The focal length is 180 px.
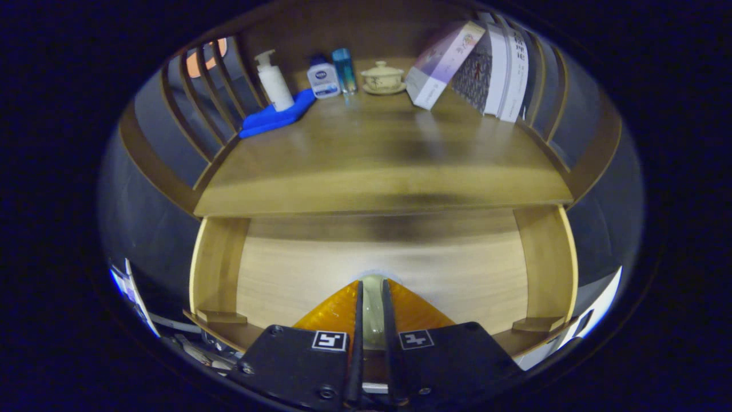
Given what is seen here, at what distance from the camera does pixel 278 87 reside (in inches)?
9.59

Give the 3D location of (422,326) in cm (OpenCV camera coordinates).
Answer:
(2.6, 6.7, 7.1)

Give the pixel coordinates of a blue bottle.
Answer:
(345, 70)

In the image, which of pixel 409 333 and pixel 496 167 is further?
pixel 496 167

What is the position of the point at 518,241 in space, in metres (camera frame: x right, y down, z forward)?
(0.234, 0.058, 0.215)

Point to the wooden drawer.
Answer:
(214,269)

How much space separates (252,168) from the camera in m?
0.21

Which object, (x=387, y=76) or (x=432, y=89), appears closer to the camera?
(x=432, y=89)

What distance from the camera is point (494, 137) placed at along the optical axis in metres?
0.19

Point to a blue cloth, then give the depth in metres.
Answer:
(274, 117), 0.257 metres

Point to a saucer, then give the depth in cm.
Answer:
(384, 91), 27.6 cm

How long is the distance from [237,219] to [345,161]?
0.23 meters

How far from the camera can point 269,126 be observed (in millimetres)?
262

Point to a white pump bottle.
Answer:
[273, 83]

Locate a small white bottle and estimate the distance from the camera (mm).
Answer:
[323,77], 267 mm

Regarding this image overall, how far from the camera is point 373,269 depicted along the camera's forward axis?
9.01 inches

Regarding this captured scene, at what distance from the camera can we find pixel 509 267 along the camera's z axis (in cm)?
19.8

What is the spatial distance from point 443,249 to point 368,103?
0.30m

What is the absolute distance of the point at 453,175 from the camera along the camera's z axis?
160 mm

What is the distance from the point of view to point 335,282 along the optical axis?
0.22 m

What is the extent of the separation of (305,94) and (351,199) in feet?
1.12

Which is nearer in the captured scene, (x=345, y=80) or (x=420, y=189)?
(x=420, y=189)

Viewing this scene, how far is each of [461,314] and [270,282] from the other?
0.28 m
